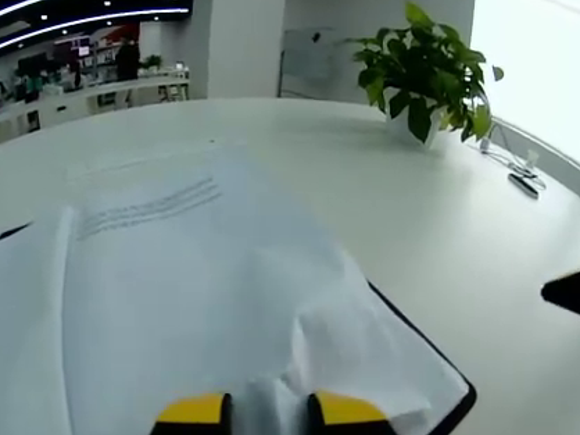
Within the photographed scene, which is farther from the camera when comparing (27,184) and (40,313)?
(27,184)

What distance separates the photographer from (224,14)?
6.964 ft

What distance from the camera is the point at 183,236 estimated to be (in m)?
0.209

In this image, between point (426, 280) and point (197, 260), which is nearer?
point (197, 260)

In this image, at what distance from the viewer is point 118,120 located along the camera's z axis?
0.641 metres

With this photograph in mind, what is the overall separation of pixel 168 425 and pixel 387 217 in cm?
27.8

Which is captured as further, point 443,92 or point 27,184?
point 443,92

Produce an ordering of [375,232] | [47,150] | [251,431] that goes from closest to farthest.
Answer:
[251,431], [375,232], [47,150]

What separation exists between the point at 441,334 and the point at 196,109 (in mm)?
802

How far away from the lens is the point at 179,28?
553.4 centimetres

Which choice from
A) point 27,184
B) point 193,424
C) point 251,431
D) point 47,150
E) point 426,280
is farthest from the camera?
point 47,150

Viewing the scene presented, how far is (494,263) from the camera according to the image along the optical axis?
0.828ft

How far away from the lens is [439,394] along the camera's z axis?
113 millimetres

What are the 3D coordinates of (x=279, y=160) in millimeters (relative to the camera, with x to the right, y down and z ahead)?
(-14, -80, 404)

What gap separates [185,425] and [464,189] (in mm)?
512

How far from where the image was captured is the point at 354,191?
343 mm

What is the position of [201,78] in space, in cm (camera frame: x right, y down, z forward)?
(-79.9, -134.2, 246.3)

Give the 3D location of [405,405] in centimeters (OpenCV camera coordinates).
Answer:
(5.5, 8.2, 10.5)

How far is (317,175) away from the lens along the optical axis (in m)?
0.369

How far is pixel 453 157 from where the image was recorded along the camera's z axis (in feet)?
2.142

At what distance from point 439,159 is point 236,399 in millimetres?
647

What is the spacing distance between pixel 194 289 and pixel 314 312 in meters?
0.072

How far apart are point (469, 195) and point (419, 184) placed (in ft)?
0.341
